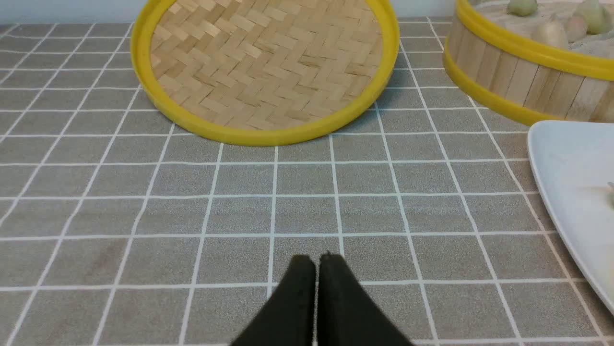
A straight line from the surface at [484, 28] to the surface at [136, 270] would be thirty-five centimetres long.
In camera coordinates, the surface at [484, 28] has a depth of thirty-nine centimetres.
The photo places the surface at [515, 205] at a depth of thirty-two centimetres.
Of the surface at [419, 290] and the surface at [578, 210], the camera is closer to the surface at [419, 290].
